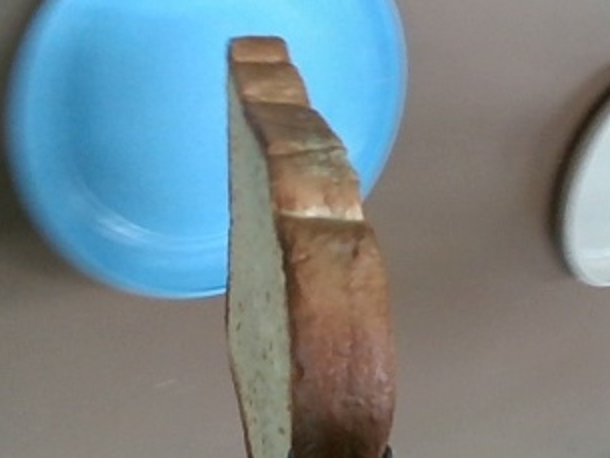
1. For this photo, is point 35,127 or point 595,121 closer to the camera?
point 35,127
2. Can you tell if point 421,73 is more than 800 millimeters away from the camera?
No
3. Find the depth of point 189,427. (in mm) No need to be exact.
495
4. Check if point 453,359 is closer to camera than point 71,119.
No
